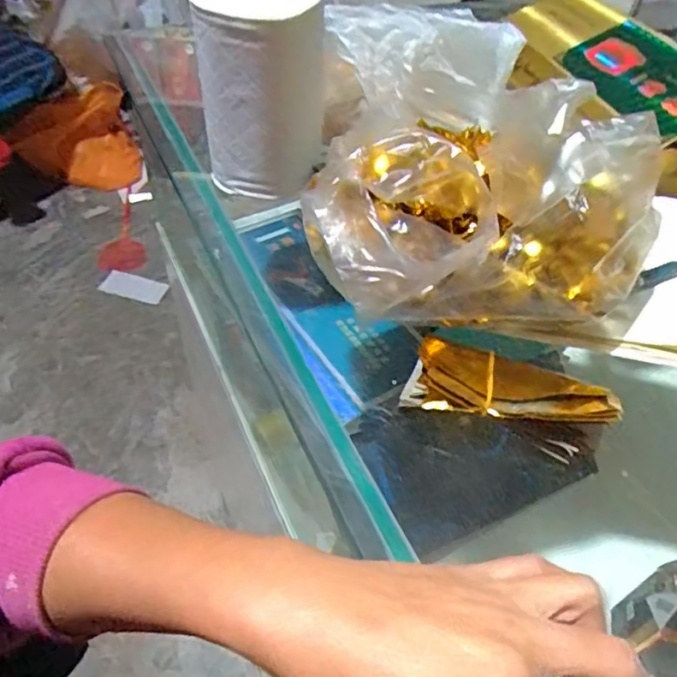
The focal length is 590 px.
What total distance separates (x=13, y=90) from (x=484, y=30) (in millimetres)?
1355

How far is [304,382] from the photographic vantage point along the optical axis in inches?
16.33

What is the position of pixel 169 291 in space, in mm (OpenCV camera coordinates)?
(-429, -117, 1564)

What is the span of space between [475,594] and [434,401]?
0.116 metres

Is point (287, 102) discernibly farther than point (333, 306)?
No

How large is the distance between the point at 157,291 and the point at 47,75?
548 millimetres

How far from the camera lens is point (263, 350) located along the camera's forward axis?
1.386 ft

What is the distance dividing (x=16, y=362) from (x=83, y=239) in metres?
0.411

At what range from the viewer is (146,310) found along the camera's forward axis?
1513 mm

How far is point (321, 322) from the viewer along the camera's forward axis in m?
0.548

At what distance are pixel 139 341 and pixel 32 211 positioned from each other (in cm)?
64.2

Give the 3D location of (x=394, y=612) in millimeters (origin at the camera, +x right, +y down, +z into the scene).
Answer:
(21, 101, 212)

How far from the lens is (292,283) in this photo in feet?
1.934

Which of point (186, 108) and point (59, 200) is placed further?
point (186, 108)

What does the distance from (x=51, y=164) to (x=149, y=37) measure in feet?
1.931

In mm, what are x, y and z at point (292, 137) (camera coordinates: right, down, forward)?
(-33, -145, 445)

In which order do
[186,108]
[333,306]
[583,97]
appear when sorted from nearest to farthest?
[583,97] < [333,306] < [186,108]

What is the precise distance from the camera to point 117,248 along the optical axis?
162.6 cm

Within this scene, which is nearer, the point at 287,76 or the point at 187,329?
the point at 287,76

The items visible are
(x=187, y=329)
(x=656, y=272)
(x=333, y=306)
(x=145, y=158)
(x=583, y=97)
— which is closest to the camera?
(x=583, y=97)

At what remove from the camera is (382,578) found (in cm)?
22.9

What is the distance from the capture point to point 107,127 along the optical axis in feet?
6.107

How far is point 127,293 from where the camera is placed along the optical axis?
1.543 metres
